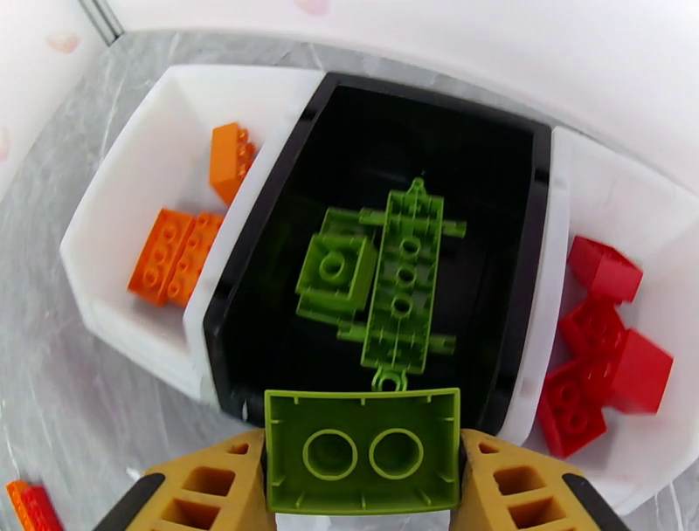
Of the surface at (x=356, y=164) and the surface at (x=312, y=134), the surface at (x=312, y=134) is higher.
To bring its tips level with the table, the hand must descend 108 millimetres.
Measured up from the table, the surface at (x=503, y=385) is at 79 millimetres.
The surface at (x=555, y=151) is 78 millimetres above the table.
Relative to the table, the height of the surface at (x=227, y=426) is 0 millimetres.
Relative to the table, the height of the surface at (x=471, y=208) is 18 millimetres.
